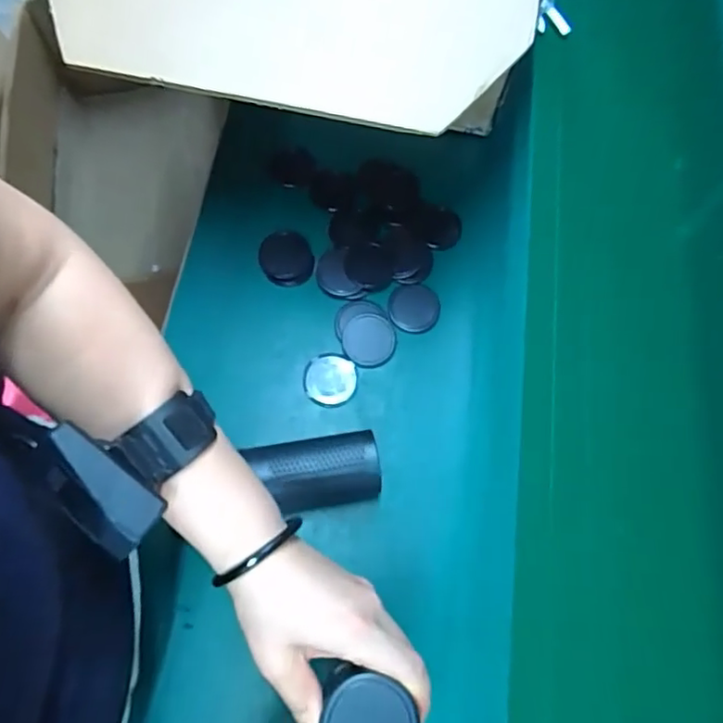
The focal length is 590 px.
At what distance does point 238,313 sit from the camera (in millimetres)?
574

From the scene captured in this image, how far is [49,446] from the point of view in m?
0.30

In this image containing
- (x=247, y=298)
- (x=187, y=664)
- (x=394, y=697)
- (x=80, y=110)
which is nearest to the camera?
(x=394, y=697)

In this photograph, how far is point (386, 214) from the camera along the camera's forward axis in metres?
0.61

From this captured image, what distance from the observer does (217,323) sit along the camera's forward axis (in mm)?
567

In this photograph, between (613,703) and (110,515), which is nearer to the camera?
(110,515)

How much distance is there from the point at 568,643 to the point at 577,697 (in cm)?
4.9

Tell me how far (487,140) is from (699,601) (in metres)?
0.56

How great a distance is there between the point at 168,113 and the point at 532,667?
125.1 centimetres

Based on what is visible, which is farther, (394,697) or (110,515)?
(394,697)

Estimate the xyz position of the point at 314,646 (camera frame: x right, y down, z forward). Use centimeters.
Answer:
(-2.6, 15.7, 33.5)

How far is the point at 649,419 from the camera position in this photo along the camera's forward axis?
69.0 centimetres

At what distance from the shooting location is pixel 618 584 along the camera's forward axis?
659 mm

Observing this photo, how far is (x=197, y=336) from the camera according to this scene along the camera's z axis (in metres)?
0.56

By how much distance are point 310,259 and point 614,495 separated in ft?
1.44

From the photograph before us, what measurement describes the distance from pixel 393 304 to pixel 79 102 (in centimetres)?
110.0

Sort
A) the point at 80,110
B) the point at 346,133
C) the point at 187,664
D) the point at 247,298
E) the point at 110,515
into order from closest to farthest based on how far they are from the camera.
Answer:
the point at 110,515, the point at 187,664, the point at 247,298, the point at 346,133, the point at 80,110

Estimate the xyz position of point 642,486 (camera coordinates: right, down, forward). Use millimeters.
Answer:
(324, 143, 675)

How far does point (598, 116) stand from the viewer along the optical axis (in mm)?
1243

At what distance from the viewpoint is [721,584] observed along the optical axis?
2.066ft

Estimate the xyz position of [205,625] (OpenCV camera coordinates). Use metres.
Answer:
(-0.125, 0.211, 0.489)

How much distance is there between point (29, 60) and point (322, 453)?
1.23 meters
